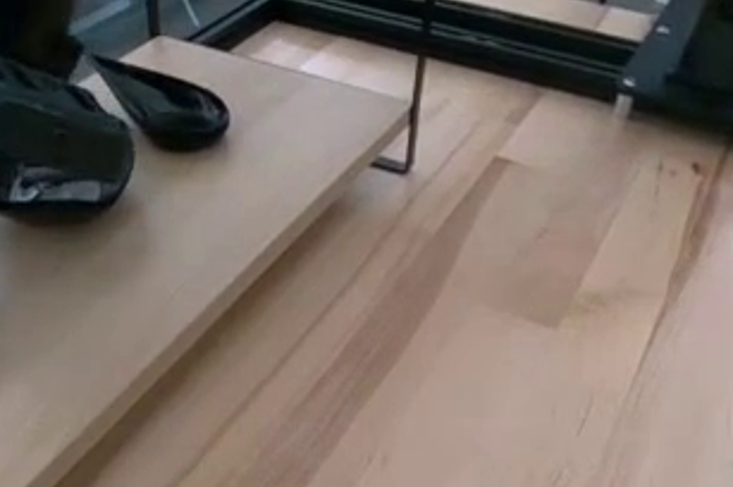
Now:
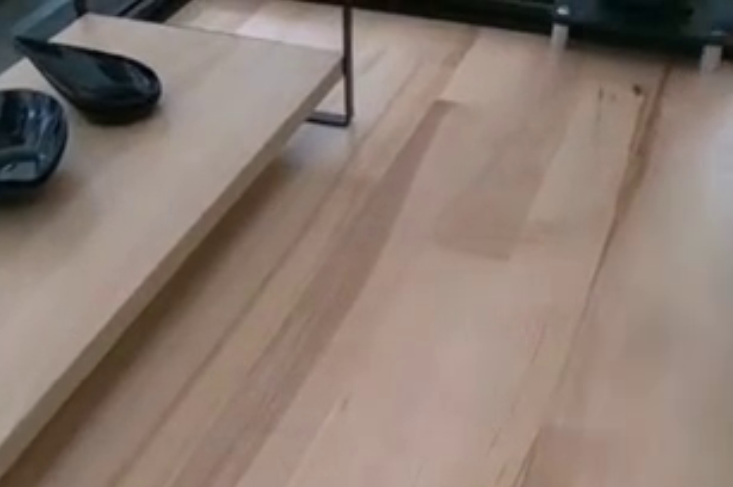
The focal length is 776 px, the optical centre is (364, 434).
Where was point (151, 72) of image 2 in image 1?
[221, 102]
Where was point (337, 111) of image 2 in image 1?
[398, 157]
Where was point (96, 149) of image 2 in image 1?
[158, 174]
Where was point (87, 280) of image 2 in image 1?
[141, 307]
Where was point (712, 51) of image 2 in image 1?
out of view
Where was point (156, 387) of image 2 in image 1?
[196, 421]
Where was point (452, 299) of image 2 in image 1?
[500, 362]
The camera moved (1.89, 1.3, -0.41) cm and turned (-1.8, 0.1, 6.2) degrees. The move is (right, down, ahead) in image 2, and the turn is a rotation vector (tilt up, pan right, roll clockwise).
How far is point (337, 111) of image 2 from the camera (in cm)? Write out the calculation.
Match in image 1: (398, 157)
Lens distortion: small
Without the rotation = (398, 157) rotated by (1.8, -0.1, -6.2) degrees = (365, 127)
Parallax in x = 365 - 337 = 28 px
Pixels from centre = 365 - 364 = 1 px
Depth = (focal length * move right - pixels from centre * move ahead) / parallax = (776 * 1.89 - 1 * (-0.41)) / 28 = (1466.64 - (-0.41)) / 28 = 1467.05 / 28 = 52.4 cm
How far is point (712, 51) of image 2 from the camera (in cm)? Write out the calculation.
Match in image 1: out of view, so can't triangulate
Depth by eye ~ 53.7 cm
